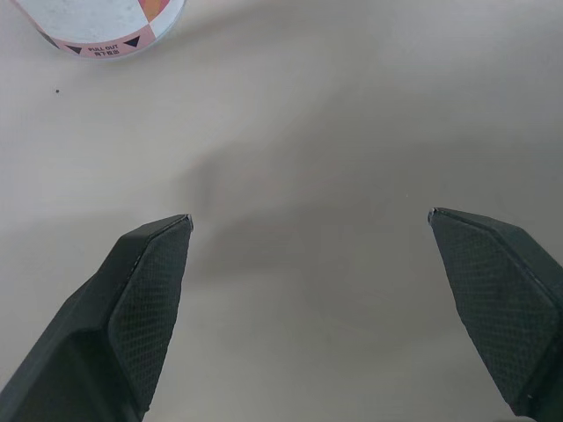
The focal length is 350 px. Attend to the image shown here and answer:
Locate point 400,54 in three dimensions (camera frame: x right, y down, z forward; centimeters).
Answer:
(4.8, -6.4, 13.9)

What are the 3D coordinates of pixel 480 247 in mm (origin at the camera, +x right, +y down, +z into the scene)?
(44, 8, 76)

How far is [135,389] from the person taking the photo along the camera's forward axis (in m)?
0.064

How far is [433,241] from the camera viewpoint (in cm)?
11.2

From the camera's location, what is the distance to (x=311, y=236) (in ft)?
0.394

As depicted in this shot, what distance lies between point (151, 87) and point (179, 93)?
0.45 inches

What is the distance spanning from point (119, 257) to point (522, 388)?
0.081 m

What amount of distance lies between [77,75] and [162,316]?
0.363ft

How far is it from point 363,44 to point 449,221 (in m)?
0.087

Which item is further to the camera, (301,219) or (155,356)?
(301,219)

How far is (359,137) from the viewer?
0.427 ft

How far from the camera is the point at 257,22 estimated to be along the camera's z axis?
14.1cm

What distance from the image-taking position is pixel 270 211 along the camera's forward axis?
12.2 cm

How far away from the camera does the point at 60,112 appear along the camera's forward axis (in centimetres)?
13.0

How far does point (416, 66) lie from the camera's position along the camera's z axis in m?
0.138

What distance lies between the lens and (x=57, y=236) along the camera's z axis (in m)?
0.118

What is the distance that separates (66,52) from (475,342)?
0.550ft

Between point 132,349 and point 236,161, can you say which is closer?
point 132,349

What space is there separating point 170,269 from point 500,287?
7.2cm

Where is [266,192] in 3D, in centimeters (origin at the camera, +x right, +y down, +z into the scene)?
(-0.6, -0.7, 12.5)

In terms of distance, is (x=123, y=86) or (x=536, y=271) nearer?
(x=536, y=271)
